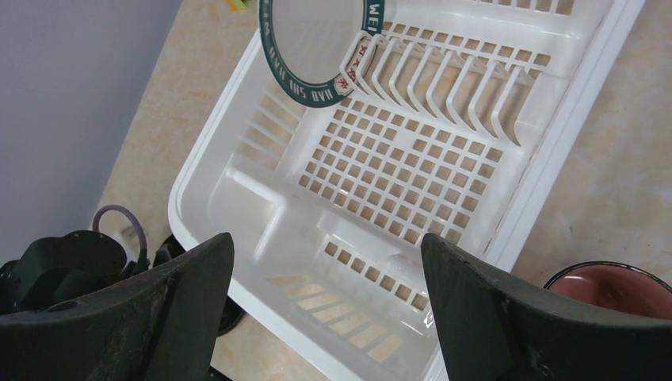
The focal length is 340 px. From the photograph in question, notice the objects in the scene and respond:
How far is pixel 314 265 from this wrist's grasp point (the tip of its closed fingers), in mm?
289

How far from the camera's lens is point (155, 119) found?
0.629 meters

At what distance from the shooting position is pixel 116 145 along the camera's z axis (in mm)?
694

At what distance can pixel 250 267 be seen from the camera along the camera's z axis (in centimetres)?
33.4

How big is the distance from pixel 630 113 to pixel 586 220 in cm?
11.6

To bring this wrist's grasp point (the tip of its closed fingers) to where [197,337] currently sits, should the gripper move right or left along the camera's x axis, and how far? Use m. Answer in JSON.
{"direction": "left", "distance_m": 0.040}

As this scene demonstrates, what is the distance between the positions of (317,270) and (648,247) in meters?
0.334

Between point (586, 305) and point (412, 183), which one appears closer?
point (586, 305)

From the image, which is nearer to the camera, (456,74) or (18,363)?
(18,363)

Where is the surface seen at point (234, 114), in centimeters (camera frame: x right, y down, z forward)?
(-10.9, -8.4, 36.8)

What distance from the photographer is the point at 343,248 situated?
412 millimetres

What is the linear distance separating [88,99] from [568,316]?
31.36 inches

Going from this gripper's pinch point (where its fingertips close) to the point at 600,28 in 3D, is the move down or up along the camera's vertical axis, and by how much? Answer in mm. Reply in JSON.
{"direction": "up", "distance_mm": 135}

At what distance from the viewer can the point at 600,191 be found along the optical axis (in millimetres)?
333

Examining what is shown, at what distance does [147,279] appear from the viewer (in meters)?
0.092

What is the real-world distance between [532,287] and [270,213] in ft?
0.962

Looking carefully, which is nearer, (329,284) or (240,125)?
(240,125)

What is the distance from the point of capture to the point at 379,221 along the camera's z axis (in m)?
0.407

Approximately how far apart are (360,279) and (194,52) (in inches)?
20.35

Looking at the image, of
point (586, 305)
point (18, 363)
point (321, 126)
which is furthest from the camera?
point (321, 126)

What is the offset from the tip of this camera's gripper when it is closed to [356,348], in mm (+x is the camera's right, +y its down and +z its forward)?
(20, 106, 128)

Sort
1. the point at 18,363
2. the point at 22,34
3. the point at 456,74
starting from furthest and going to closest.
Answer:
the point at 22,34 → the point at 456,74 → the point at 18,363

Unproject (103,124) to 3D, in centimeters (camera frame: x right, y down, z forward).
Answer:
(-46.2, -13.6, 67.3)

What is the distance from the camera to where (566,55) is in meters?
0.360

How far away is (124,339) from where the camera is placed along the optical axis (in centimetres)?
7.0

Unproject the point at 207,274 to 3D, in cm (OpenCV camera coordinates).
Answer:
(-4.4, 2.8, 11.6)

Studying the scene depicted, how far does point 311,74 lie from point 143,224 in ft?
1.293
